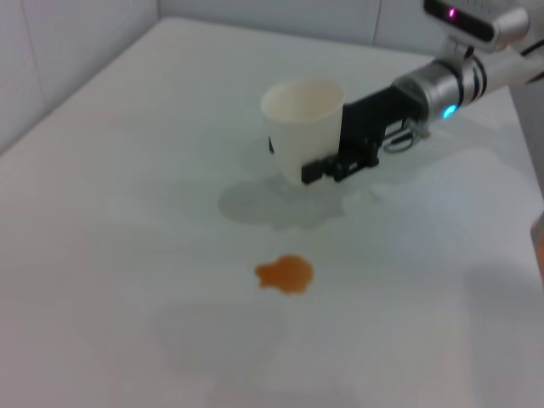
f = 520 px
Where along the depth axis is the spot at pixel (14, 299), counting from the camera?
A: 42.1 cm
B: 28.4 cm
A
Camera distance of the spot at pixel (122, 272)?
A: 93.3 cm
B: 192.3 cm
C: 22.0 cm
D: 45.3 cm
D
How far does the camera sit from the spot at pixel (80, 261)?
A: 17.0 cm
B: 27.9 cm
C: 46.0 cm
C
Taking the spot at pixel (80, 306) as the closer one, how much farther is the spot at pixel (186, 243)?
A: 10.9 cm
B: 6.6 cm
B
